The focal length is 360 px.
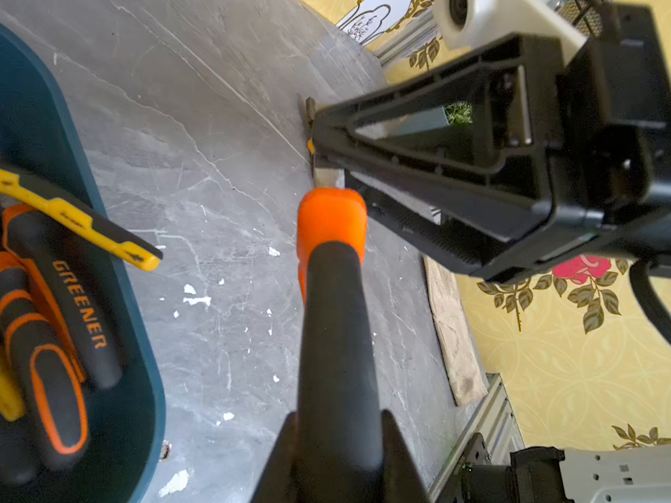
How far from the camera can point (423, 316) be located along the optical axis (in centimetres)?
58.9

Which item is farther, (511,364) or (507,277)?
(511,364)

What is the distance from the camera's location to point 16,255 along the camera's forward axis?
172 mm

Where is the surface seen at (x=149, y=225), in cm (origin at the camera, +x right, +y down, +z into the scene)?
(-14.1, -2.0, 27.2)

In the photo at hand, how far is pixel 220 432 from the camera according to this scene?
274 mm

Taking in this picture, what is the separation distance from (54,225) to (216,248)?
0.461 ft

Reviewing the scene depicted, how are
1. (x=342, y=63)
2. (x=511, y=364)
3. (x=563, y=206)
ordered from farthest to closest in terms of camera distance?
(x=511, y=364) > (x=342, y=63) > (x=563, y=206)

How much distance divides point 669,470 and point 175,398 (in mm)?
449

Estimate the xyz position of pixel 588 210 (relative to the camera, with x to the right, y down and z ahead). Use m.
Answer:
(0.091, -0.014, 0.130)

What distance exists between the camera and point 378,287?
0.507 metres

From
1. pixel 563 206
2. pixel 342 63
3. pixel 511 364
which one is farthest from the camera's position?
pixel 511 364

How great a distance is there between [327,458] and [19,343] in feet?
0.522

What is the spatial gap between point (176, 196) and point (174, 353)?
11.7 cm

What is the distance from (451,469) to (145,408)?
455 mm

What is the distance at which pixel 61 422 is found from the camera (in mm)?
155

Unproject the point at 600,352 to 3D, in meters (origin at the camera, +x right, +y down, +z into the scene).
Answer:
(0.491, 0.173, 0.688)

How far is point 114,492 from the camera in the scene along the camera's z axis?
16.9 centimetres

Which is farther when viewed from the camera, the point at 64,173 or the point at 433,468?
the point at 433,468

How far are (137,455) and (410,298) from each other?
1.467 feet

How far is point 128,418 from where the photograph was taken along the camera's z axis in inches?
7.32

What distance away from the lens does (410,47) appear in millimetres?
809

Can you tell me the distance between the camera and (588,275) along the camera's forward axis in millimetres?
687

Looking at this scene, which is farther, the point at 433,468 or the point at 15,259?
the point at 433,468
